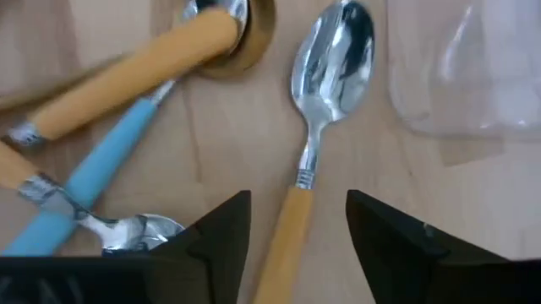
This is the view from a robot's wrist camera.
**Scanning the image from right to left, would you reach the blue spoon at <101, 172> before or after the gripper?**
after

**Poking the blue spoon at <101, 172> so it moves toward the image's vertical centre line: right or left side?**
left

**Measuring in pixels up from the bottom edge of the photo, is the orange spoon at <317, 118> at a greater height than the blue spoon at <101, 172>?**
yes

